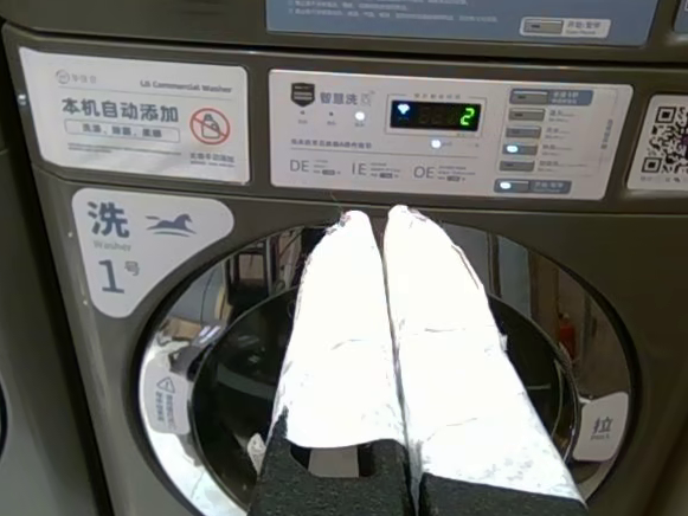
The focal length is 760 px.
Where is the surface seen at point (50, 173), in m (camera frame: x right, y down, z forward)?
(-0.265, -0.076, 0.687)

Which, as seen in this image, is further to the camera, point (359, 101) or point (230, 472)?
point (230, 472)

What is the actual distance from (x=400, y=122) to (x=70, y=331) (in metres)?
0.494

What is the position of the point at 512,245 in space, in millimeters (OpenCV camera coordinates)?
(150, -11, 698)

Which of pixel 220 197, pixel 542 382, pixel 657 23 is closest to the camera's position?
pixel 657 23

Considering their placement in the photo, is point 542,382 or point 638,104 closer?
point 638,104

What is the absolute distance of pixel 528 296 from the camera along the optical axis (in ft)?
2.426

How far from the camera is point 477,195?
2.171 feet

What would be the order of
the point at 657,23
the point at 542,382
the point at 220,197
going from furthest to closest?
the point at 542,382 → the point at 220,197 → the point at 657,23

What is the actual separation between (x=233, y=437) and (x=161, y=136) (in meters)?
0.382

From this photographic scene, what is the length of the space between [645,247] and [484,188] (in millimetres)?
167

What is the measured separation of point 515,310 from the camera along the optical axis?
29.43 inches

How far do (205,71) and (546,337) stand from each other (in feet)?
1.376

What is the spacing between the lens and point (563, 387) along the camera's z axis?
813mm

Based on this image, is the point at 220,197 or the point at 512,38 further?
the point at 220,197

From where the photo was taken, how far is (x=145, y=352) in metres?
0.801

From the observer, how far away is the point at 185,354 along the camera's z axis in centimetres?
79.9

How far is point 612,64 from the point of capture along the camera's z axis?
59.1 cm

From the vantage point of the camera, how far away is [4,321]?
32.13 inches

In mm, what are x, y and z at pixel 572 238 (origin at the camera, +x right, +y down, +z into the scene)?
(202, -17, 691)

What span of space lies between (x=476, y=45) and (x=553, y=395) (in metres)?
0.409

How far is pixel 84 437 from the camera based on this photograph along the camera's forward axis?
971 mm

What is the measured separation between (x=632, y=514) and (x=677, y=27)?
0.639 meters
